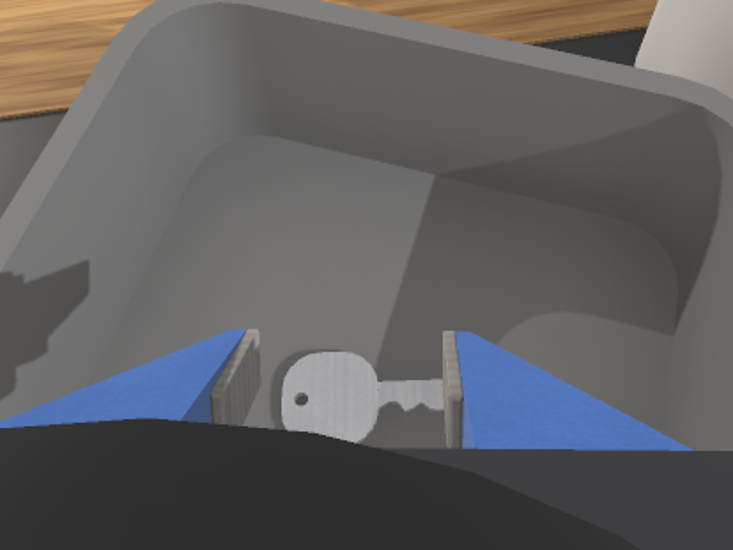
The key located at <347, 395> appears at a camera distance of 23 cm.
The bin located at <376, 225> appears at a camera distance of 25 cm.
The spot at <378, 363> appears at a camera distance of 23 cm.
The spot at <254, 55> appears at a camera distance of 23 cm.
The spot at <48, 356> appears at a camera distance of 21 cm.
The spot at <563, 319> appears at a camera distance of 24 cm.
